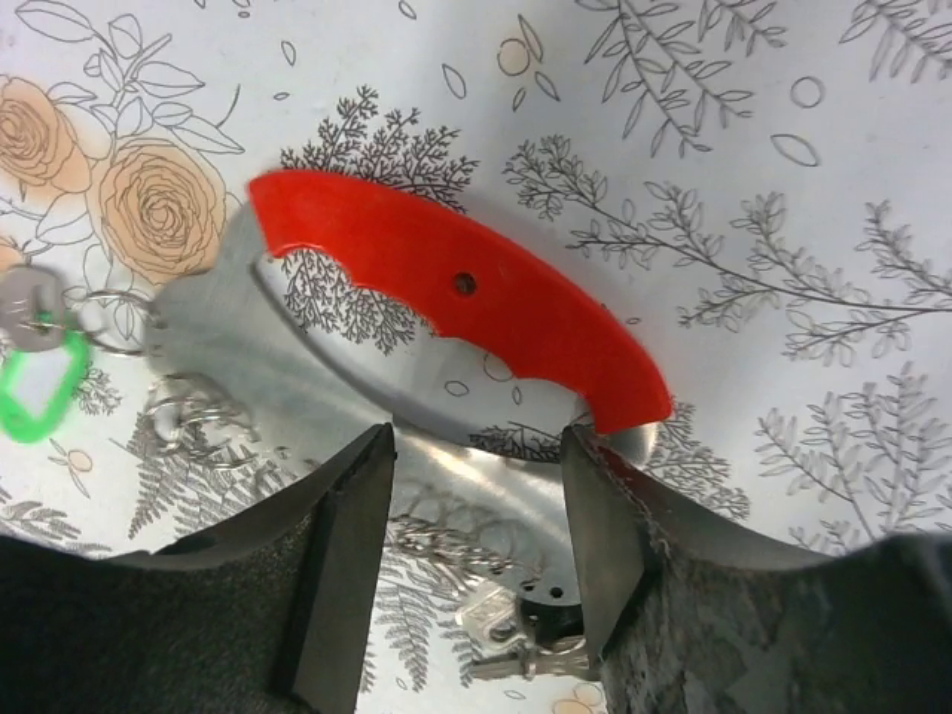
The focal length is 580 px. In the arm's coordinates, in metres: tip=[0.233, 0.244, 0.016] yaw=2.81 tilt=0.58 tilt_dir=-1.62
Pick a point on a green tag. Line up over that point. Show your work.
Green tag: pixel (37, 380)
Spot straight below the gripper: (485, 421)
Offset right in the image ≈ -0.142 m
Offset up in the image ≈ 0.004 m
Image right, in the arm's axes = (cos(yaw), sin(yaw)) = (cos(2.81), sin(2.81)) = (-0.946, 0.326)
Image up, in the arm's axes = (-sin(yaw), cos(yaw)) = (-0.326, -0.946)
Move = offset right × image right + offset up × image up = -0.142 × (-0.946, 0.326) + 0.004 × (-0.326, -0.946) = (0.133, -0.050) m
Target = tip + move = (0.233, 0.244) + (0.133, -0.050) = (0.366, 0.194) m
Distance to move = √(0.133² + (-0.050)²) = 0.142 m
Lined up before moving (within 0.02 m)? 0.142 ≥ 0.02, so no
